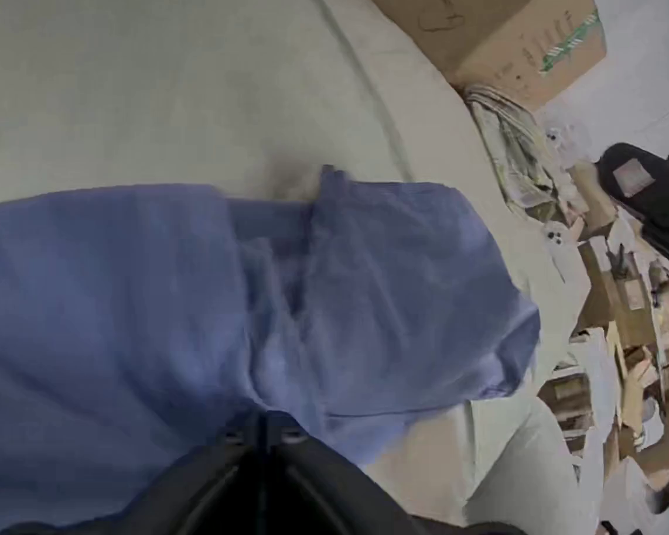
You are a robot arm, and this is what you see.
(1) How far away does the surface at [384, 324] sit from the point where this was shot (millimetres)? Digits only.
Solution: 159
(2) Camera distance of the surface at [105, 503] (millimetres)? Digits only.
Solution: 75
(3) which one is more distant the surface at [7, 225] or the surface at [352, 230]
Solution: surface at [352, 230]
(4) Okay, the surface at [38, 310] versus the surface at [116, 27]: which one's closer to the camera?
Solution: surface at [38, 310]
